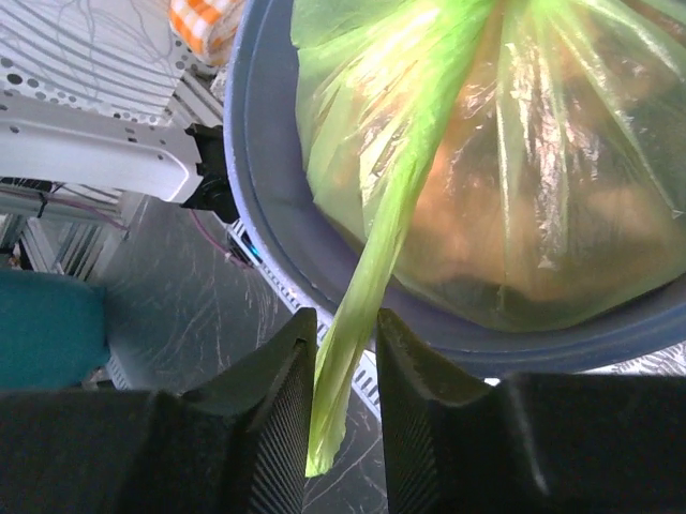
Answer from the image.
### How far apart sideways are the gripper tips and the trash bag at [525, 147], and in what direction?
right: 0.057 m

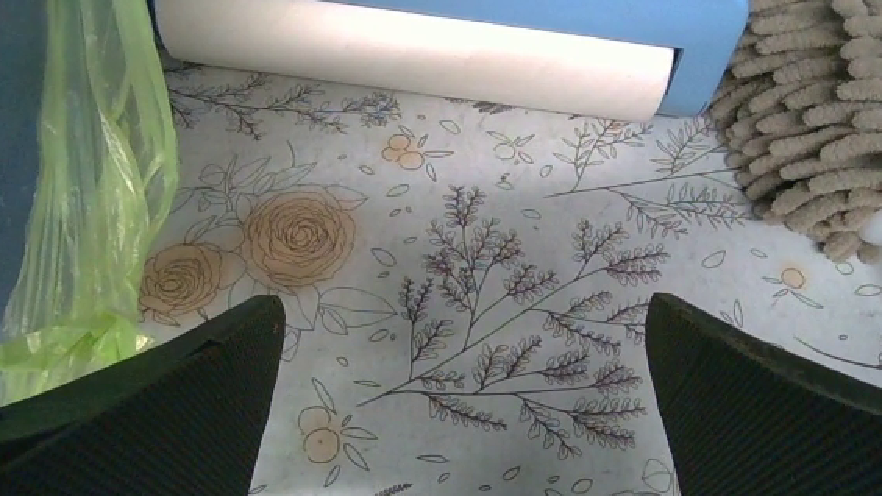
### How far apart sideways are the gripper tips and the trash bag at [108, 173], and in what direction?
left: 0.084 m

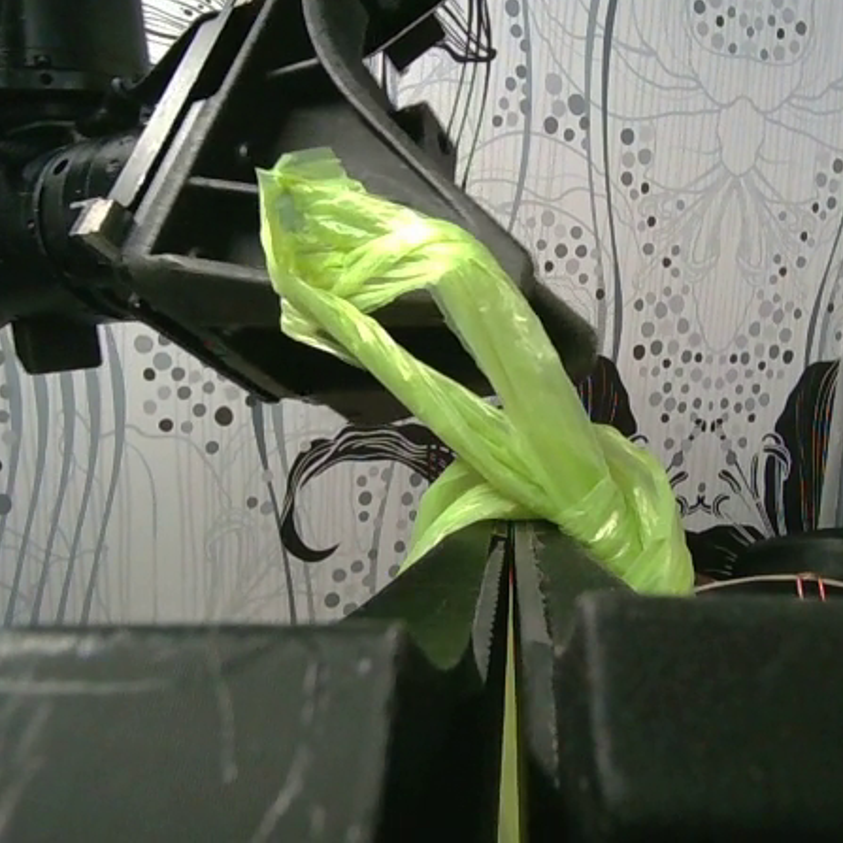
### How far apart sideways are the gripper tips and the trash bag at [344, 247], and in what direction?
left: 0.029 m

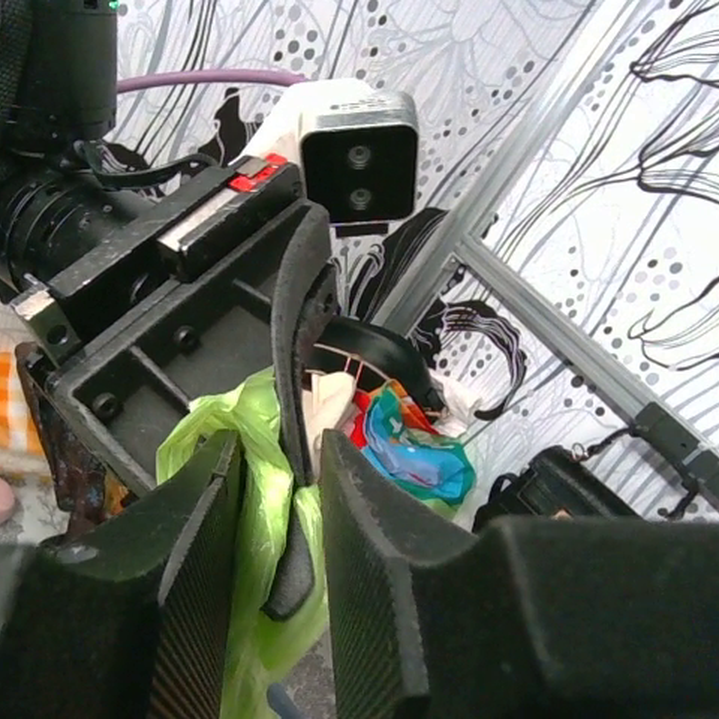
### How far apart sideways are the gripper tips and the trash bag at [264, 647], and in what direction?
left: 0.003 m

